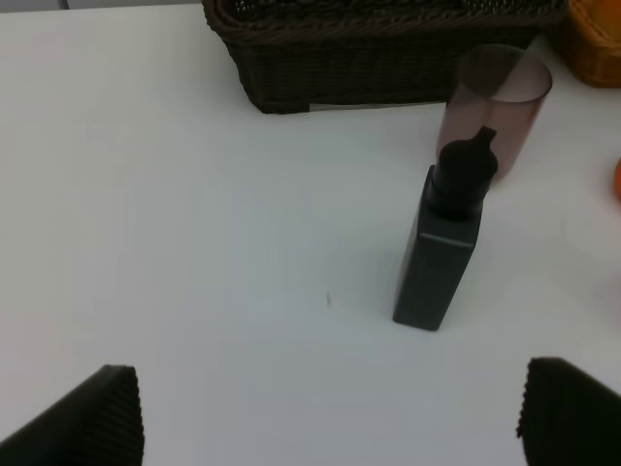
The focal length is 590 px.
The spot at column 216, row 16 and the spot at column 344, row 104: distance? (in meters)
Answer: 0.134 m
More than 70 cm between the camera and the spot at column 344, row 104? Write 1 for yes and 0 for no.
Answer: 0
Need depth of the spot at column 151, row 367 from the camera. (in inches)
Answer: 15.1 in
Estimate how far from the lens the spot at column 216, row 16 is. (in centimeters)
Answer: 47.0 cm
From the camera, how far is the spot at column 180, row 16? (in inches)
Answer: 24.3 in
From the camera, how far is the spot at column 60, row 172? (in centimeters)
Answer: 48.0 cm
